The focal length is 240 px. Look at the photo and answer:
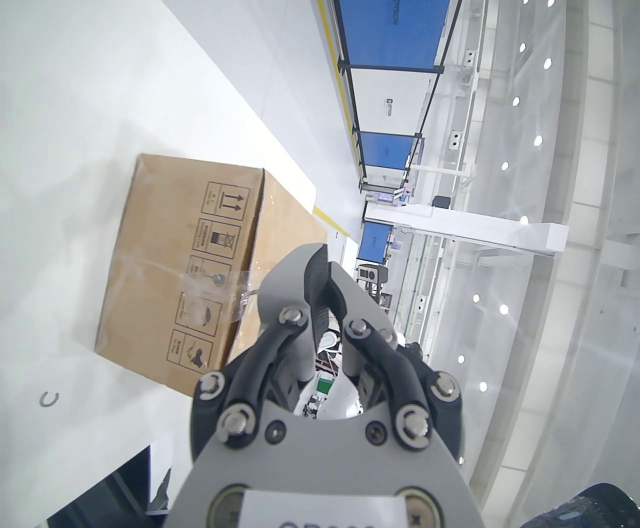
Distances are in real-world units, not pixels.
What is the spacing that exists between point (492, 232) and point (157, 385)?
6.079 metres

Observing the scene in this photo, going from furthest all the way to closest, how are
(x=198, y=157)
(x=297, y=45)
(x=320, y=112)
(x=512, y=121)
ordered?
(x=512, y=121)
(x=320, y=112)
(x=297, y=45)
(x=198, y=157)

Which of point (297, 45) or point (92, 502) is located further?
point (297, 45)

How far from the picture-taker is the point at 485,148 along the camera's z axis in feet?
17.809

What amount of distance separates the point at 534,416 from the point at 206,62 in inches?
260.97

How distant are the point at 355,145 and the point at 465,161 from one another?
299.2 cm

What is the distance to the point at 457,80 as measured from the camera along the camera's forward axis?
4976 mm

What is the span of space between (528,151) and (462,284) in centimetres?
334.0

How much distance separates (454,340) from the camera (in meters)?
6.291

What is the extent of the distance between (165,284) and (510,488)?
7.283 metres

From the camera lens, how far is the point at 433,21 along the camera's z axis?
6.201 feet

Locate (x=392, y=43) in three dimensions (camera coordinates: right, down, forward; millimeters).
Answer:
(643, -2150, 2219)

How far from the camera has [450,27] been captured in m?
1.943

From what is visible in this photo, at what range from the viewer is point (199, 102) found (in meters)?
0.323

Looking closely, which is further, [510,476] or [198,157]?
[510,476]

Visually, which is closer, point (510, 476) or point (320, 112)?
point (320, 112)

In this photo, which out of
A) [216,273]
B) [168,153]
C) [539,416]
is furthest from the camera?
[539,416]

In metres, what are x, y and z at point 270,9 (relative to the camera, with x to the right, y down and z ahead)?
(-0.344, -1.540, 1.344)

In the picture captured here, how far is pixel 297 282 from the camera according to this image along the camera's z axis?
0.324ft

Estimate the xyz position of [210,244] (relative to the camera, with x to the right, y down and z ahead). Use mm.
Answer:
(-108, -18, 220)

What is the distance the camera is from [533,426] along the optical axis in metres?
4.279

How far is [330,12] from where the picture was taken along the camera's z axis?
2.067m

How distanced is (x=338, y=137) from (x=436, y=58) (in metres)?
1.474
